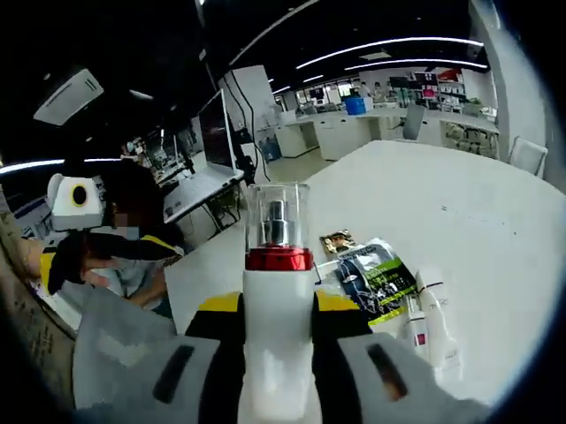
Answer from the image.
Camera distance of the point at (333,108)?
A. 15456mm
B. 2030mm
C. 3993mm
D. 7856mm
C
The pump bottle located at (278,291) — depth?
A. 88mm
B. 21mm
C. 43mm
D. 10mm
A
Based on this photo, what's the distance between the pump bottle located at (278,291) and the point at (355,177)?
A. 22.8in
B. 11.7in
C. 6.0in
A
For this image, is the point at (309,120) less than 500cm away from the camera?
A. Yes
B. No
A
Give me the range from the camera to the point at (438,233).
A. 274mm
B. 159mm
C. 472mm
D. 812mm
A
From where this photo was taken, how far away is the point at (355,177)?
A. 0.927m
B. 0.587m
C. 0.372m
B
